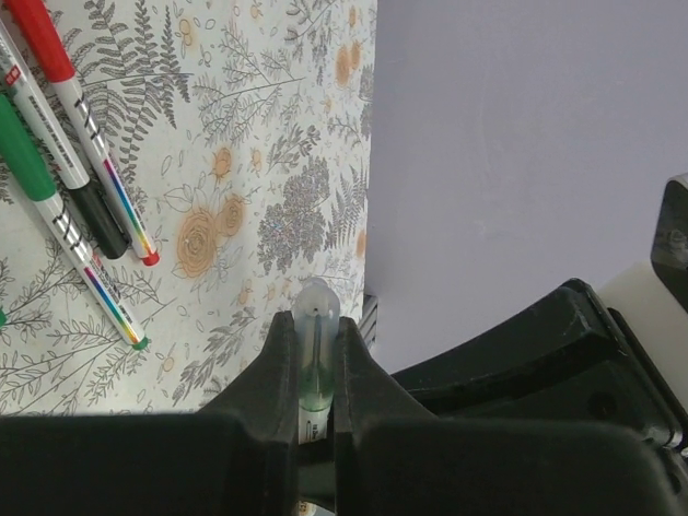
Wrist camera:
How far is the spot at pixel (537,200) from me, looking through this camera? 628 mm.
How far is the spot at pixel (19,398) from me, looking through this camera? 192 mm.
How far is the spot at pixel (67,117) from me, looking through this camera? 195 mm.
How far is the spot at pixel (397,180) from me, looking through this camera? 679 mm.
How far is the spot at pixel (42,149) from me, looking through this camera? 185 mm.
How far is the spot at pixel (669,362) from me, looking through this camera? 149 mm.
